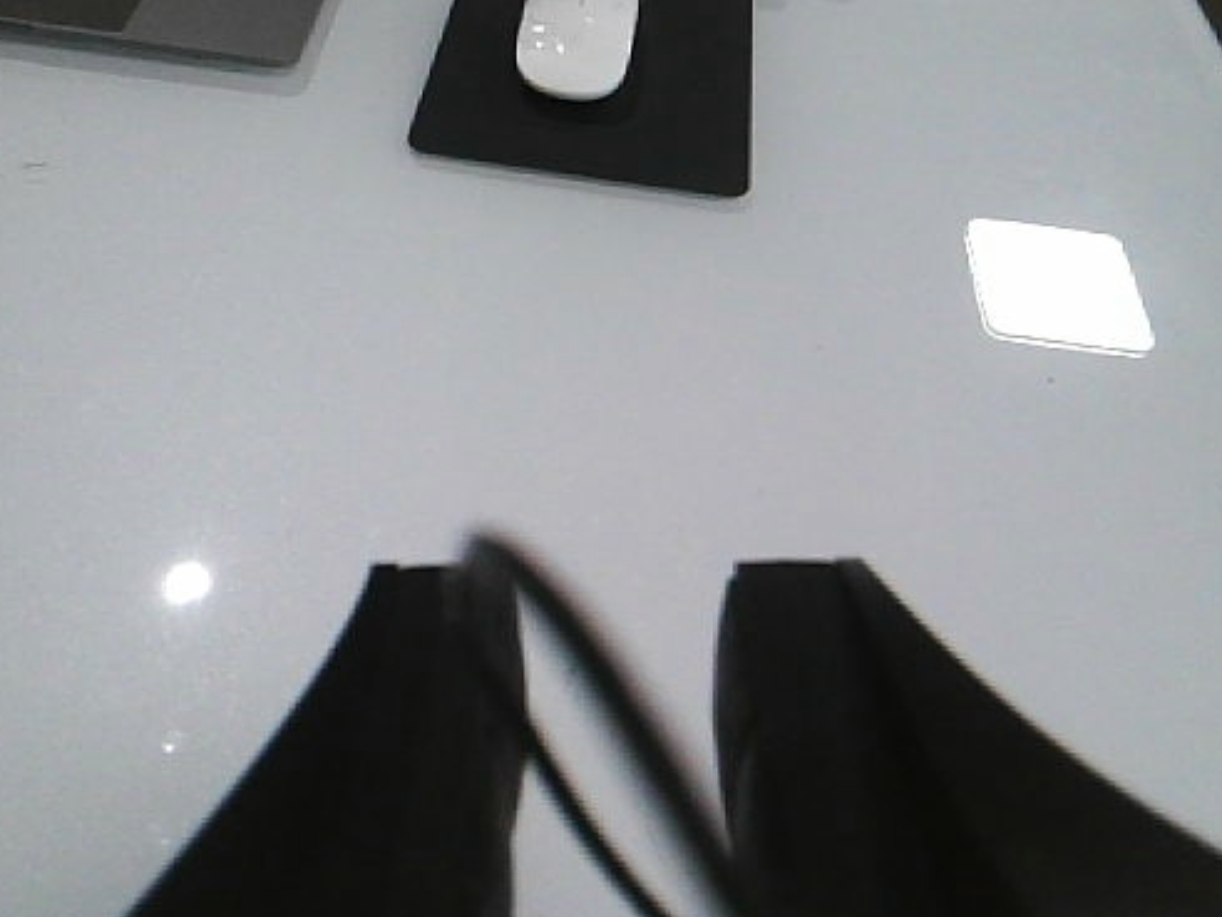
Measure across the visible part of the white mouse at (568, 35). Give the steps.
Actual size ≈ 5.5 cm
Endpoints: (521, 28), (628, 46)
Apparent size = √((628 - 521)² + (46 - 28)²) = 109 px
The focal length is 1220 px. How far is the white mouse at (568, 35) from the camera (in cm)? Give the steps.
Depth = focal length · actual size / apparent size = 1220 · 5.5 / 109 = 61.6 cm
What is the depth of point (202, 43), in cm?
59.9
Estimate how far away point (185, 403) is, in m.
0.456
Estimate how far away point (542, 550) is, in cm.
42.8
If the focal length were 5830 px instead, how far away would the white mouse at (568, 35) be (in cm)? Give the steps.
Depth = focal length · actual size / apparent size = 5830 · 5.5 / 109 = 294.2 cm
